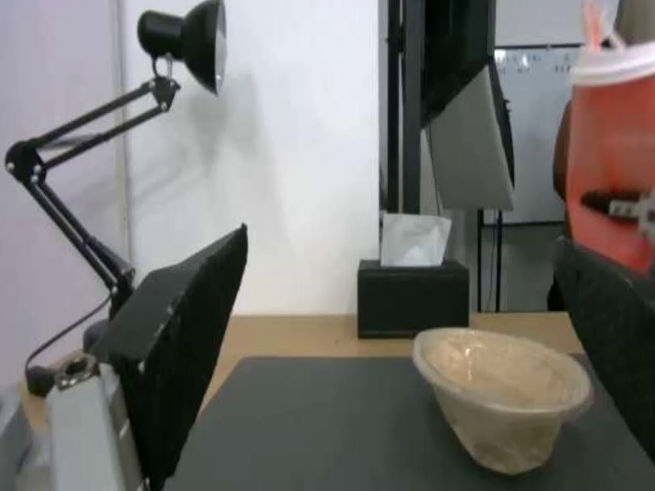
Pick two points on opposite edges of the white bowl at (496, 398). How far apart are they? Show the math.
Physical span ≈ 12.9 cm
Opposite edges: (416, 365), (560, 424)
Span in the image = √((560 - 416)² + (424 - 365)²) = 156 px
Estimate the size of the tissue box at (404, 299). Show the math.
Physical span ≈ 19.2 cm
Opposite edges: (358, 299), (468, 299)
Span in the image = 468 - 358 = 110 px
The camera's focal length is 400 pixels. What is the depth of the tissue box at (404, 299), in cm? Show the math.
Distance from the camera = focal length · physical span / span in the image = 400 · 19.2 / 110 = 69.8 cm
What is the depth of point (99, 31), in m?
0.79
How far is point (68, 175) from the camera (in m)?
0.80
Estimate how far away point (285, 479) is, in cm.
35.6
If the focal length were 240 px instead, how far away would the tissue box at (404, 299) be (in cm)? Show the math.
Distance from the camera = focal length · physical span / span in the image = 240 · 19.2 / 110 = 41.9 cm
